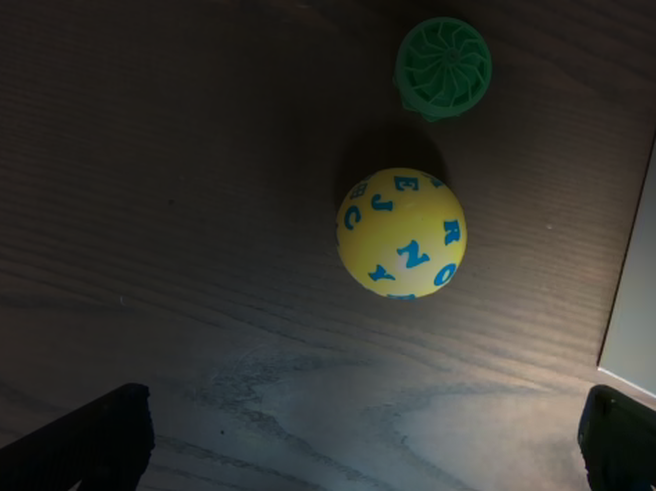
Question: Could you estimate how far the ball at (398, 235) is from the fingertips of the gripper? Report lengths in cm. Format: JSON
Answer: {"result_cm": 11.4}

